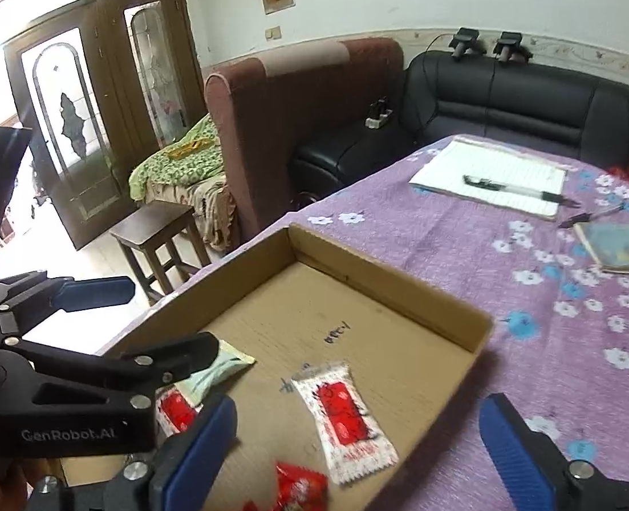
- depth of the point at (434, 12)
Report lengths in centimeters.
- 133.7 centimeters
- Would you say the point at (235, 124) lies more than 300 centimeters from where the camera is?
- no
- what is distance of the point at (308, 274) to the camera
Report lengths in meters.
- 0.320 meters
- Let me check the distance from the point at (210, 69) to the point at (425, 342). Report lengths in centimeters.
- 332.5 centimeters
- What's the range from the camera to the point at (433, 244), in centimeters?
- 32.6 centimeters
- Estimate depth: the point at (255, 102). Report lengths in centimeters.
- 117.2 centimeters
